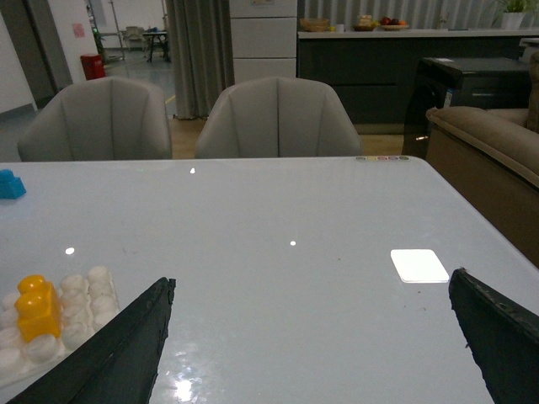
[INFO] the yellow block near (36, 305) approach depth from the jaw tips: 18.0 cm
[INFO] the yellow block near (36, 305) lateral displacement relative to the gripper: 26.0 cm to the left
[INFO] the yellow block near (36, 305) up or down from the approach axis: down
